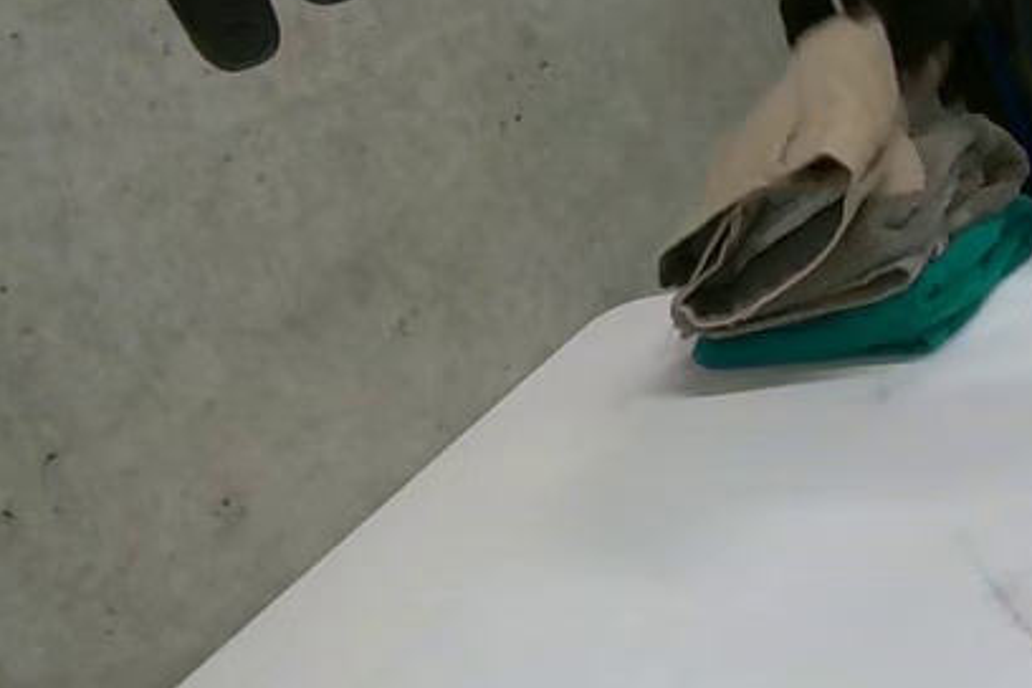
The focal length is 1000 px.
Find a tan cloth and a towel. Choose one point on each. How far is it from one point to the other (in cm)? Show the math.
Tan cloth: at (853, 175), depth ≈ 58.6 cm
Towel: at (914, 322), depth ≈ 61.2 cm
Offset across the image ≈ 9.8 cm
Depth offset = 61.2 - 58.6 = 2.6 cm
Straight-line distance = √(offset across the image² + depth offset²) = √(9.8² + 2.6²) = 10.1 cm
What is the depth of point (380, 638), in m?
0.578
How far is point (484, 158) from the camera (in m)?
0.916
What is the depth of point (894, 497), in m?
0.497
